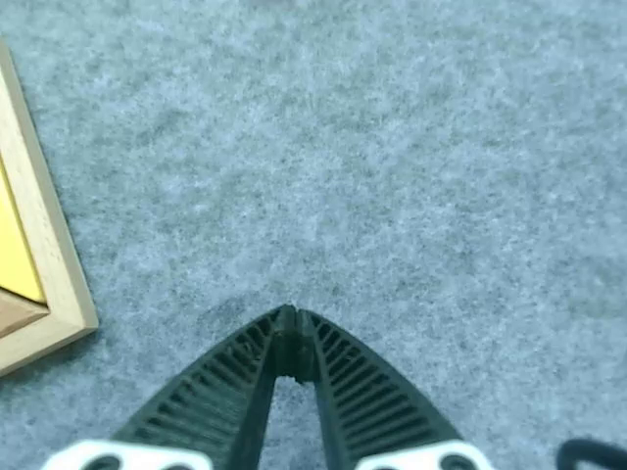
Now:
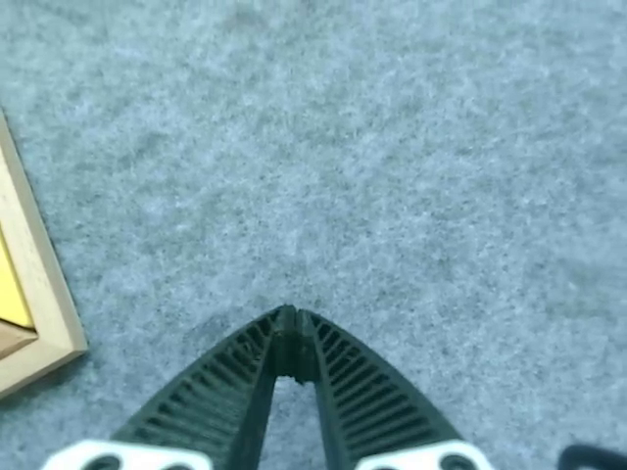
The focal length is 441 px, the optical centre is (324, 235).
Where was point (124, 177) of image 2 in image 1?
[143, 154]
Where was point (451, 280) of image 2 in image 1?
[472, 274]
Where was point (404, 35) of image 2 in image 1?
[435, 20]
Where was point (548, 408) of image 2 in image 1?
[566, 407]
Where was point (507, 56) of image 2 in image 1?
[542, 47]
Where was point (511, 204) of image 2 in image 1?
[538, 199]
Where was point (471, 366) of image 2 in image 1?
[489, 362]
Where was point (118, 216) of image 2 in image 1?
[135, 193]
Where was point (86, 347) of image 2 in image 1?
[98, 324]
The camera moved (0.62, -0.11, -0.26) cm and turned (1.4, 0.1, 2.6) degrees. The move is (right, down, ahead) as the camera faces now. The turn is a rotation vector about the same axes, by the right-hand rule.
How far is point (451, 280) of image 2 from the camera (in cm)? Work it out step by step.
Same point in image 1: (472, 274)
Lens distortion: small
Without the rotation = (472, 274) rotated by (-1.4, -0.1, -2.6) degrees = (473, 278)
Shift in x = 473 - 451 = 22 px
Pixels from centre = 473 - 324 = 149 px
Depth = (focal length · move right - pixels from centre · move ahead) / shift = (441 · 0.62 - 149 · (-0.26)) / 22 = (273.42 - (-38.74)) / 22 = 312.16 / 22 = 14.2 cm
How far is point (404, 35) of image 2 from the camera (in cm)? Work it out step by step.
Same point in image 1: (435, 20)
Lens distortion: small
Without the rotation = (435, 20) rotated by (-1.4, -0.1, -2.6) degrees = (423, 29)
Shift in x = 423 - 404 = 19 px
Pixels from centre = 423 - 324 = 99 px
Depth = (focal length · move right - pixels from centre · move ahead) / shift = (441 · 0.62 - 99 · (-0.26)) / 19 = (273.42 - (-25.74)) / 19 = 299.16 / 19 = 15.7 cm
